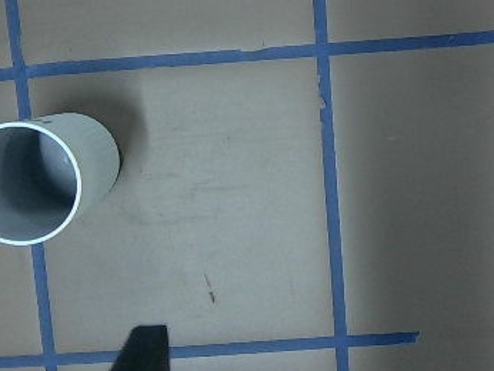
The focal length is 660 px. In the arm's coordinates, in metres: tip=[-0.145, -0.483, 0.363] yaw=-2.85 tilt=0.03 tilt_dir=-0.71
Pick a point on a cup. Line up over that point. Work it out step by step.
Cup: pixel (23, 180)
Going straight down, the gripper lands at: (339, 140)
Gap right in the picture ≈ -0.245 m
Gap up in the picture ≈ -0.027 m
Picture right, in the arm's axes = (cos(yaw), sin(yaw)) = (cos(-2.85), sin(-2.85)) = (-0.958, -0.287)
Picture up, in the arm's axes = (-sin(yaw), cos(yaw)) = (0.287, -0.958)
Move = gap right × picture right + gap up × picture up = -0.245 × (-0.958, -0.287) + (-0.027) × (0.287, -0.958) = (0.227, 0.096) m
Goal = tip + move = (-0.145, -0.483) + (0.227, 0.096) = (0.082, -0.387) m
Length of the move = √(0.227² + 0.096²) = 0.246 m
Lined up already (within 0.02 m)? 0.246 ≥ 0.02, so no
